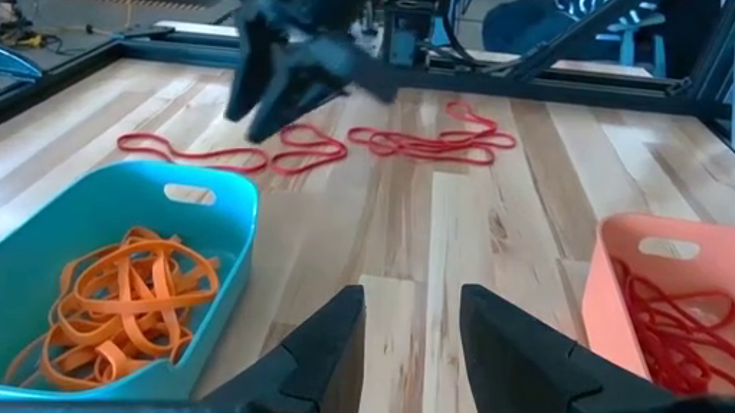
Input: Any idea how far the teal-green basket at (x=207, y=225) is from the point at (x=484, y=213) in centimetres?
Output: 20.3 centimeters.
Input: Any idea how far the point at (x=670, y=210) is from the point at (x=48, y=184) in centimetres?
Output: 50.1 centimeters.
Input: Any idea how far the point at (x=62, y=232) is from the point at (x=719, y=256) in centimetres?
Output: 36.7 centimeters.
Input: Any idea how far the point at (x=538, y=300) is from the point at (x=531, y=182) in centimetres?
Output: 14.7 centimeters.
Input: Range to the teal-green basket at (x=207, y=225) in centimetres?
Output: 29.4 centimeters.
